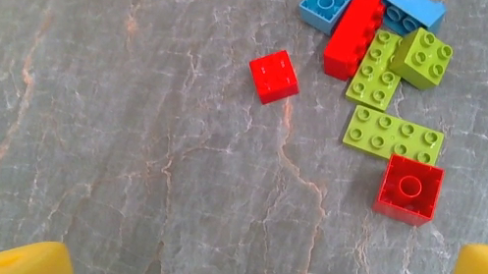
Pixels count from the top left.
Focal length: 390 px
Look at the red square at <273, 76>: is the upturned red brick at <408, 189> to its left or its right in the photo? Right
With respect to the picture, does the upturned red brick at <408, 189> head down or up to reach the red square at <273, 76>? Up
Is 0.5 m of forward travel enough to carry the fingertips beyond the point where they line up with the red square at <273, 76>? Yes
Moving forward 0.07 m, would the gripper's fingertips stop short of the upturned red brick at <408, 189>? Yes
